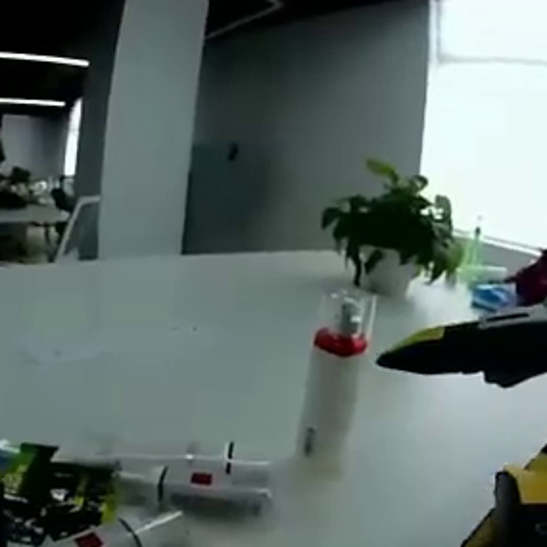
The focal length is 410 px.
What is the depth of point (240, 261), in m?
1.340
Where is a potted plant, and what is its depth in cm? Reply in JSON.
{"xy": [396, 235], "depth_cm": 97.2}
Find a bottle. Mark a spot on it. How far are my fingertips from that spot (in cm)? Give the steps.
Where the fingertips would meet: at (241, 450), depth ~ 12.4 cm
Bottle: at (340, 342), depth ~ 31.8 cm
Ahead = object depth - fingertip depth = 31.8 - 12.4 = 19.4 cm
Right of the fingertips ~ 7.5 cm
Down from the fingertips ~ -1.1 cm
Total distance = sqrt(ahead**2 + right**2 + down**2) = sqrt(19.4**2 + 7.5**2 + (-1.1)**2) = 20.8 cm
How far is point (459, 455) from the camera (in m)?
0.373
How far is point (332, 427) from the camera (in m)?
0.334
